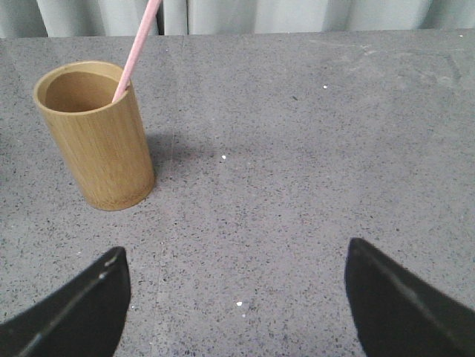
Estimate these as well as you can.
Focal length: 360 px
pre-approach TCP alignment for the pale pink chopstick at pixel (122, 85) (m; use signs: + is right and up): -0.098, +0.029
fingertips to the bamboo cylinder at pixel (98, 134) (m): 0.230
the pale pink chopstick at pixel (122, 85) offset from the gripper tips along pointing direction (m): 0.212
